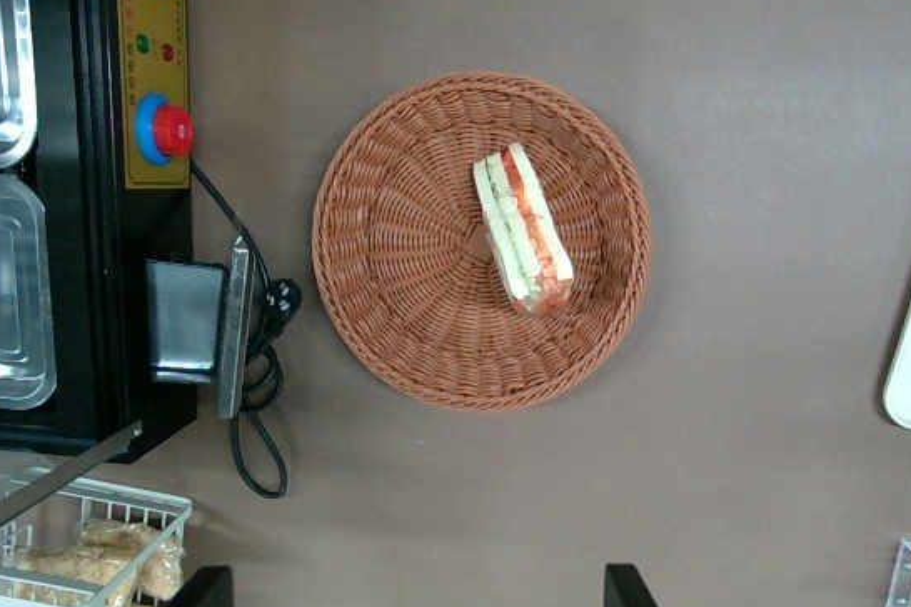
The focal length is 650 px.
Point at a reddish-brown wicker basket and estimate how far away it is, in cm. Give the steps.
Location: (406, 270)
Edges: (312, 241), (649, 241)
Span in the image = 649 - 312 = 337 px
Physical span ≈ 28.9 cm
Depth = focal length × physical span / span in the image = 650 × 28.9 / 337 = 55.7 cm
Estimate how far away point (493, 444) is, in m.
0.643
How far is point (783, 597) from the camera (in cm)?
66.1
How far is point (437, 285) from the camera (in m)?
0.602
